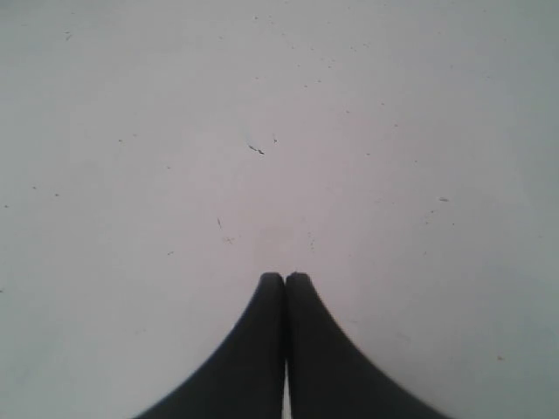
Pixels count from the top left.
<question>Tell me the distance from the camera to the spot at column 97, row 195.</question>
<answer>That's 29.8 centimeters.</answer>
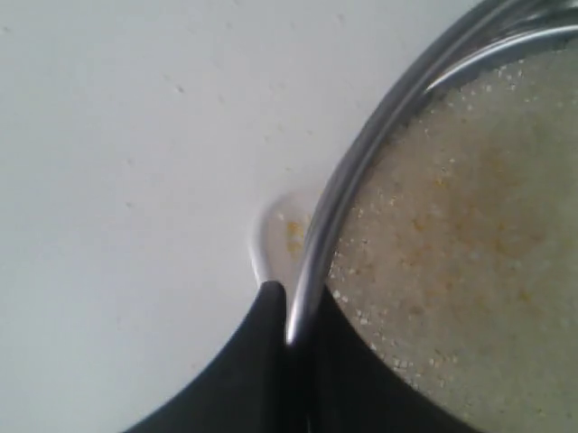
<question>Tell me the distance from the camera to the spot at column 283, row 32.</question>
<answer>That's 26.6 centimeters.</answer>
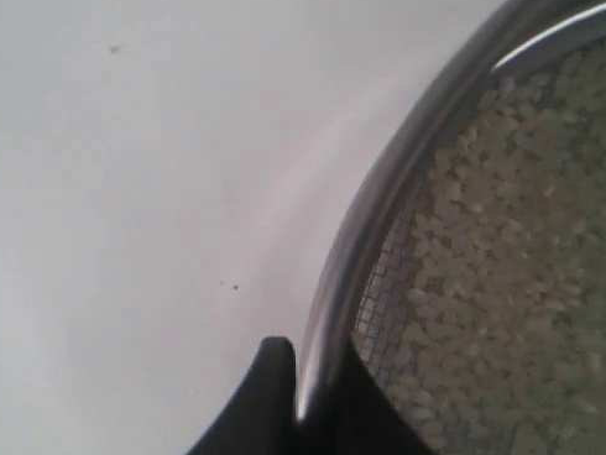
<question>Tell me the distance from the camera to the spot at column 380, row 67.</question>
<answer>That's 14.1 centimeters.</answer>
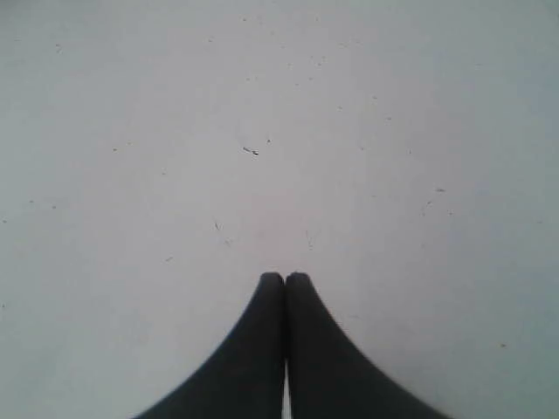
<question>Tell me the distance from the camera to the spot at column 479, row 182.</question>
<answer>That's 28.4 centimeters.</answer>
